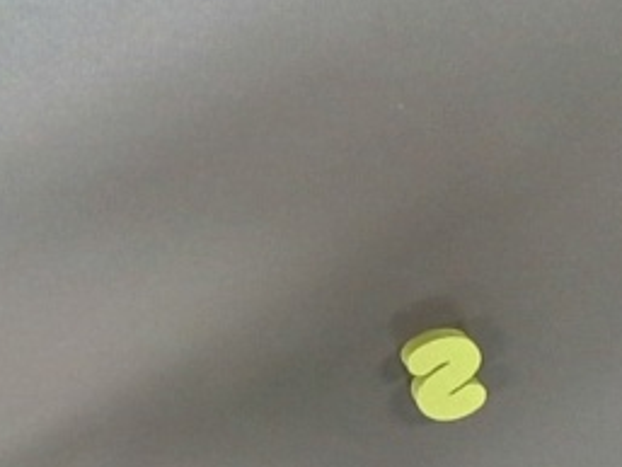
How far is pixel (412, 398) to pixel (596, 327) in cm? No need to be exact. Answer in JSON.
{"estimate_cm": 5}

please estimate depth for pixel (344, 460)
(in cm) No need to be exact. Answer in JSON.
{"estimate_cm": 26}

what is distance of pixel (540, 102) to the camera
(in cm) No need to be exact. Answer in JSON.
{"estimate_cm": 25}

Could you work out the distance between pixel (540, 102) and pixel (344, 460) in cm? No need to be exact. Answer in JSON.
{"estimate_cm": 11}

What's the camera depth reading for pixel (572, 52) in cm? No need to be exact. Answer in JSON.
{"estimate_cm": 24}

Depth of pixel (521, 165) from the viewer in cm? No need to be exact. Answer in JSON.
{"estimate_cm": 25}

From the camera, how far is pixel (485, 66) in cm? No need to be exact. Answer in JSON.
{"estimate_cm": 24}

